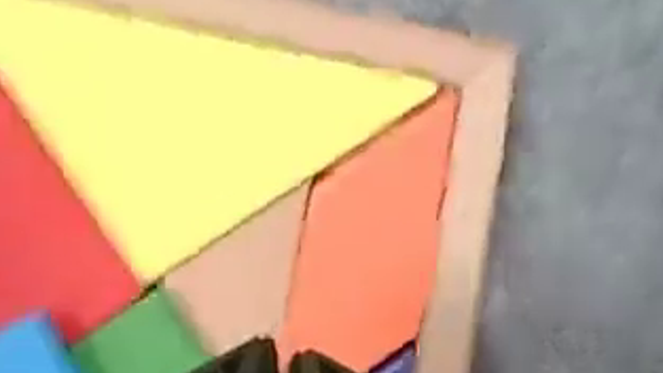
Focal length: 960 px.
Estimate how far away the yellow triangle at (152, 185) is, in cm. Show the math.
Actual span ≈ 4.7 cm
Edges: (134, 269), (186, 31)
Span in the image = √((186 - 134)² + (269 - 31)²) = 244 px
Depth = focal length · actual span / span in the image = 960 · 4.7 / 244 = 18.5 cm
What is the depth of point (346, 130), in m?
0.19
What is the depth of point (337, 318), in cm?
18.4
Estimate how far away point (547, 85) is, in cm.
20.3
